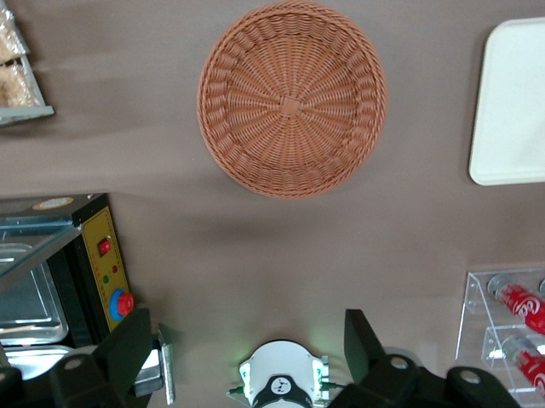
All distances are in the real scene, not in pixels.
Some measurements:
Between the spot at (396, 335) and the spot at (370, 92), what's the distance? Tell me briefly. Around 523 mm.
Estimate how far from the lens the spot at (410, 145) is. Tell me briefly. 586 mm or so.
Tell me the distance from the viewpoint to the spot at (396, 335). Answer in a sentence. It's about 727 mm away.
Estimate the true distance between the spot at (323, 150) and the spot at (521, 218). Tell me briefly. roughly 412 mm
